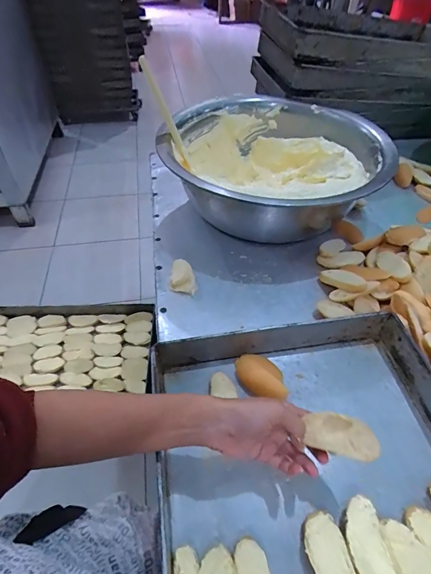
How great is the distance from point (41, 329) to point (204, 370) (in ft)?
2.627

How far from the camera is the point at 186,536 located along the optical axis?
0.389 m

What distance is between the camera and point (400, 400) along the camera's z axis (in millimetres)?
494

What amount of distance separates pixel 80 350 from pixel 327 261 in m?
0.776

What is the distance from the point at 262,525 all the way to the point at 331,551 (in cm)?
7.4

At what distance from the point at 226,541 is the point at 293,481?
10.3 cm

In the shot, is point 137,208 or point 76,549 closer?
point 76,549

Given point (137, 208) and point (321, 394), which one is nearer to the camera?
point (321, 394)

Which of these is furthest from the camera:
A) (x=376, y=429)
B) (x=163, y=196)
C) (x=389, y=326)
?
(x=163, y=196)

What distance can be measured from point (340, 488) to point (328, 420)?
0.112 m

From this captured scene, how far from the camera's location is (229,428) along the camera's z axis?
1.184ft

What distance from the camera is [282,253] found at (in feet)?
2.364

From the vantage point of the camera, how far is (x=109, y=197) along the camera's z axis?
6.084 ft

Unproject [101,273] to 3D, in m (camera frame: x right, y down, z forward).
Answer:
(-0.532, -0.061, 1.622)

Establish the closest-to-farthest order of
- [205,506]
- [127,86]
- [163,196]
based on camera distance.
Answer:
1. [205,506]
2. [163,196]
3. [127,86]

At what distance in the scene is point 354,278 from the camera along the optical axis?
0.604 meters

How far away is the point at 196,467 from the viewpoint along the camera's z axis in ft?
1.432

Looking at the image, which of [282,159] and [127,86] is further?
[127,86]

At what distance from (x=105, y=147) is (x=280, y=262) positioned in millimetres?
1818

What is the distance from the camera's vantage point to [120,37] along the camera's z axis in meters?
2.099

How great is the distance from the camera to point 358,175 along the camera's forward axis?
72.0 cm

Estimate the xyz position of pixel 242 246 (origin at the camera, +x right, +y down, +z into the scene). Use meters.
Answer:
(0.056, -0.084, 0.728)

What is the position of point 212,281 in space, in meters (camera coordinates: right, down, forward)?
(-0.005, -0.010, 0.657)
